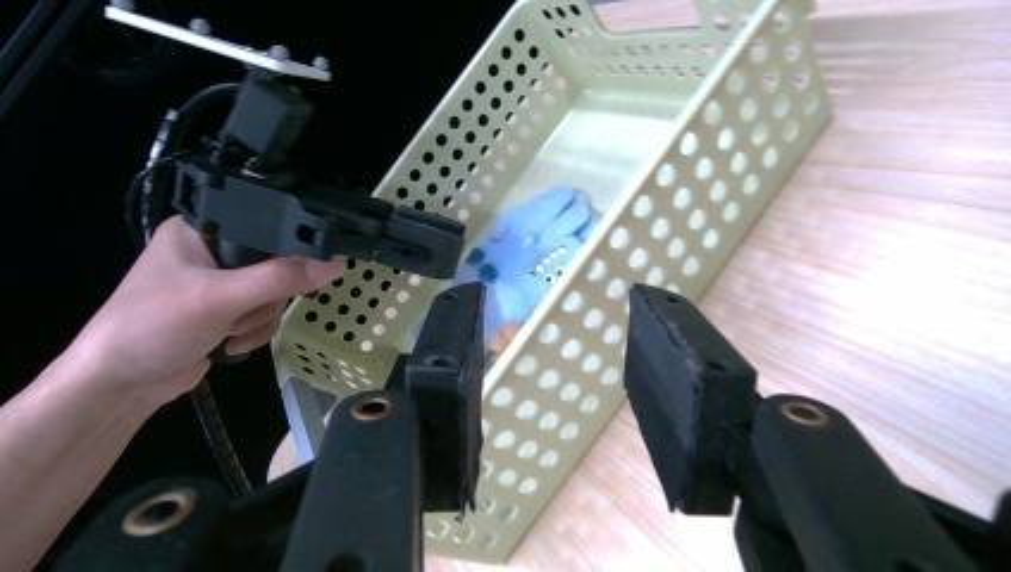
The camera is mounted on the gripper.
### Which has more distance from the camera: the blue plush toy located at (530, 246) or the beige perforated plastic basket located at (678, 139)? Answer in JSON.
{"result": "blue plush toy"}

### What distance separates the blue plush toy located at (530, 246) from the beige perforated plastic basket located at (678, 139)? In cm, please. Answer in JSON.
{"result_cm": 13.2}

